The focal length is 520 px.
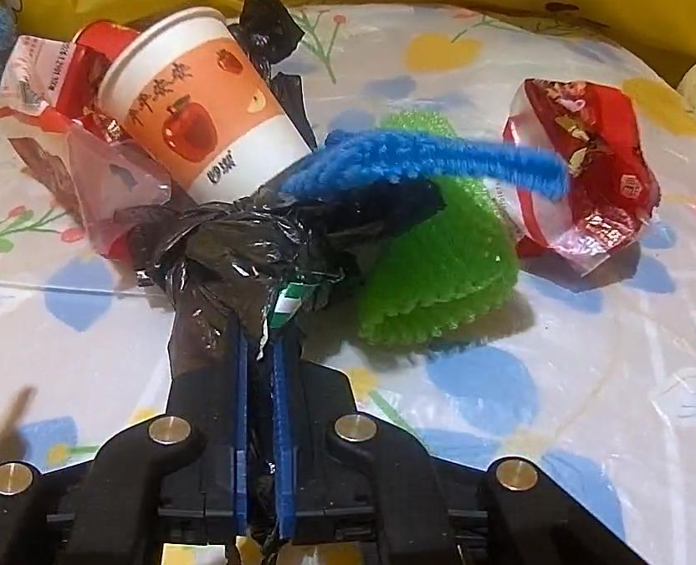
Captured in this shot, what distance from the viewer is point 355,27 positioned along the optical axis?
0.402 meters

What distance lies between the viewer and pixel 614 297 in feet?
0.701

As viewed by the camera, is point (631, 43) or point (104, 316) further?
point (631, 43)

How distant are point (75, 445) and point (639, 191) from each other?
0.244m

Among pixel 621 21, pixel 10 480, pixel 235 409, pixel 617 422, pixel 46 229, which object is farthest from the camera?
pixel 621 21

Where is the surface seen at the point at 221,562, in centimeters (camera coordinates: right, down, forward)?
(-3.4, 8.8, 13.9)

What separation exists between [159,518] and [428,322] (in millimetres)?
130

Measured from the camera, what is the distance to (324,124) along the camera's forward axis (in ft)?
1.052

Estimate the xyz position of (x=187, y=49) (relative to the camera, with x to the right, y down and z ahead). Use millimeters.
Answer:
(-63, -94, 186)

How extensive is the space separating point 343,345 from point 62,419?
0.366ft

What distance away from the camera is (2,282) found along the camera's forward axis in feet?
0.717

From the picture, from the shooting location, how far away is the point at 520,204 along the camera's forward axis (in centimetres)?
20.7

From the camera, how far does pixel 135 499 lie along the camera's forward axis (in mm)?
64

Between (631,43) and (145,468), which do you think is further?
(631,43)

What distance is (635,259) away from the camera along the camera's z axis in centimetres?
22.9

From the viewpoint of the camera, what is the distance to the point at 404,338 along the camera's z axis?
0.186 meters

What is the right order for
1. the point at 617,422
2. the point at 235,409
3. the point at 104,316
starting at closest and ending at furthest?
the point at 235,409, the point at 617,422, the point at 104,316

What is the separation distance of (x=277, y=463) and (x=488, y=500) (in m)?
0.034

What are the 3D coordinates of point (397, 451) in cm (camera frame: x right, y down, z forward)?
(0.9, 2.8, 8.1)

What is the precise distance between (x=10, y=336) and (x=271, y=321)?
0.149m

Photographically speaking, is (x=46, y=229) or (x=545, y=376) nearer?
(x=545, y=376)

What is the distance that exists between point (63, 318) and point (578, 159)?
9.00 inches

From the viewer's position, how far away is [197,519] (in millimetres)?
68
